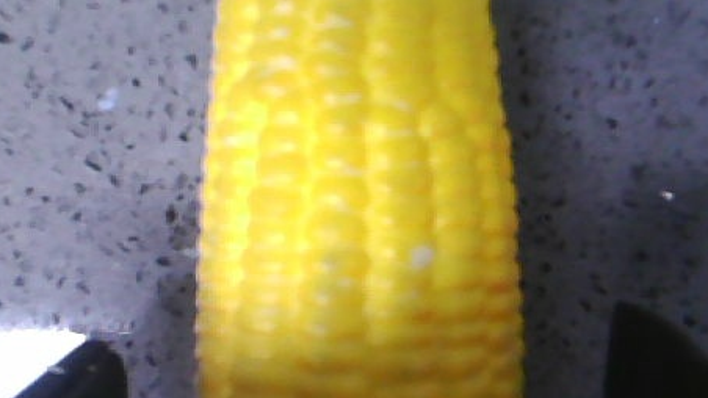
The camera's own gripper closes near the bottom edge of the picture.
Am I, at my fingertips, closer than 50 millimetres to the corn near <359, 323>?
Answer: Yes
